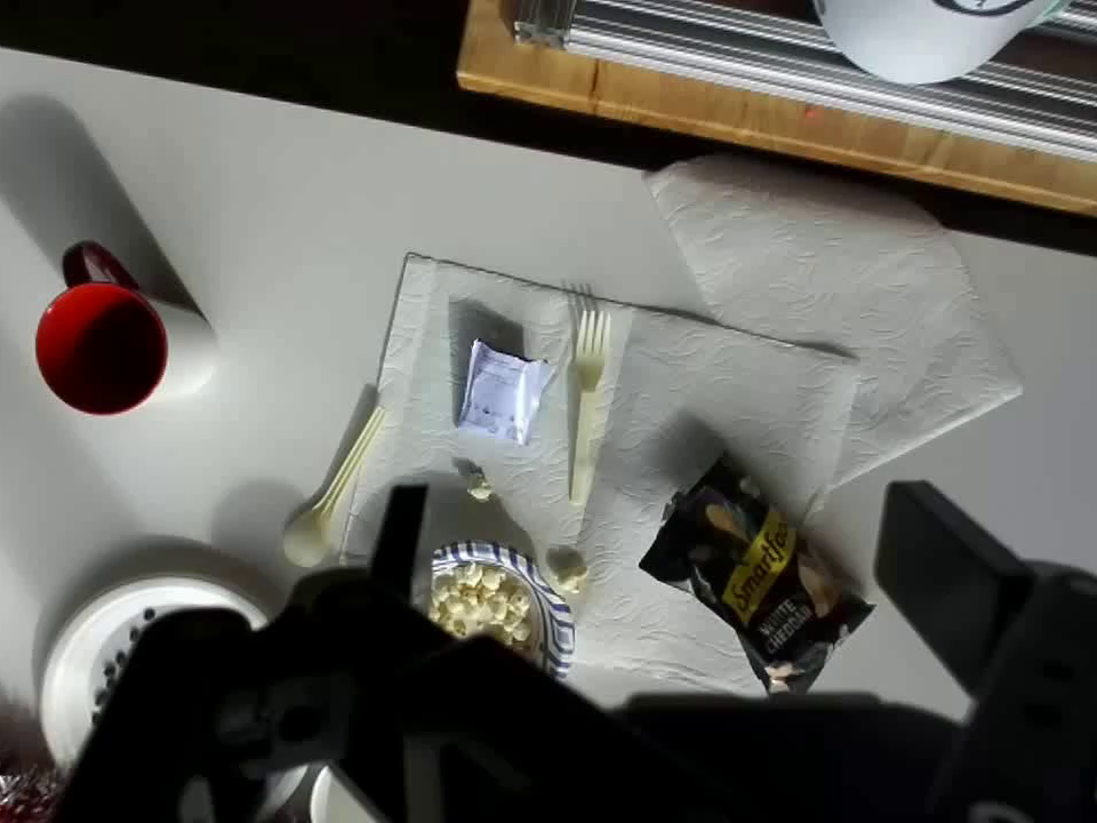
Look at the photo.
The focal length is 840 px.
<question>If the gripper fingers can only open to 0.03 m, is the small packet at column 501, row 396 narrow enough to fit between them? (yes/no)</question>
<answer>No.</answer>
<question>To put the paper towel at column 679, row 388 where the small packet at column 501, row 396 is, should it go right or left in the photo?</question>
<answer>left</answer>
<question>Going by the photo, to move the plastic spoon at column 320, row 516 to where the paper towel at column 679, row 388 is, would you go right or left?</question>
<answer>right</answer>
